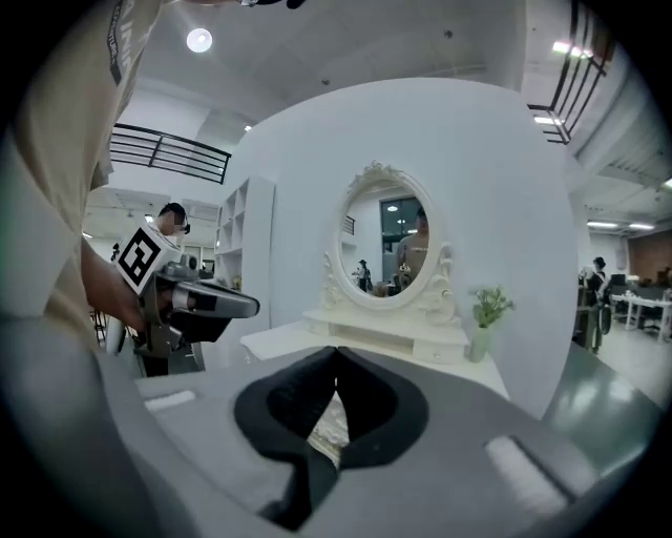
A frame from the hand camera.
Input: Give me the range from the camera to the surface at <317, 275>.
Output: Somewhere near 98.8 cm.
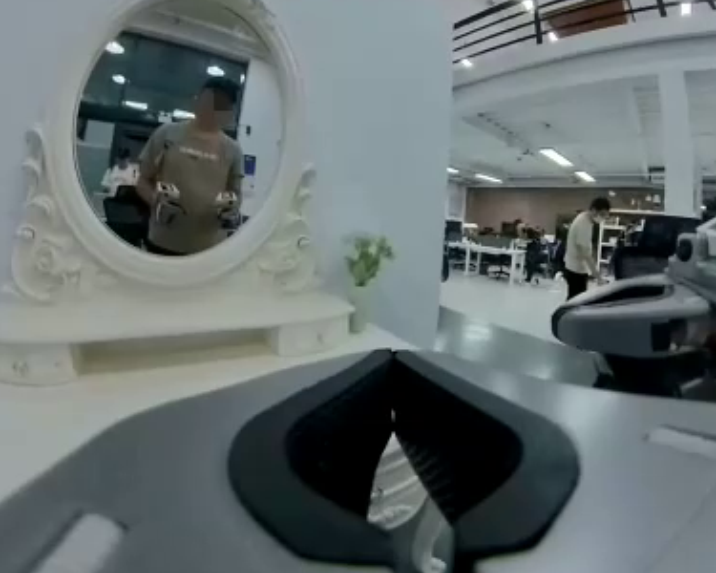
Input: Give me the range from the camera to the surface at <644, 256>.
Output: Somewhere near 88.0 cm.
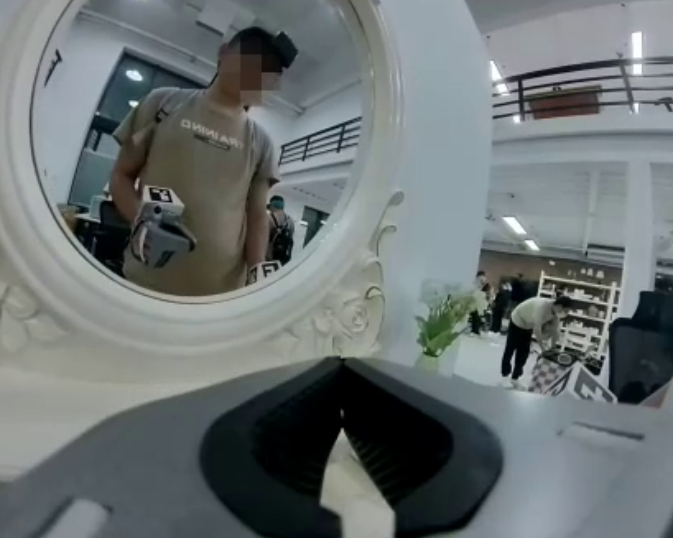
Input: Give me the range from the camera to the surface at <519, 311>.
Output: Somewhere near 300.5 cm.
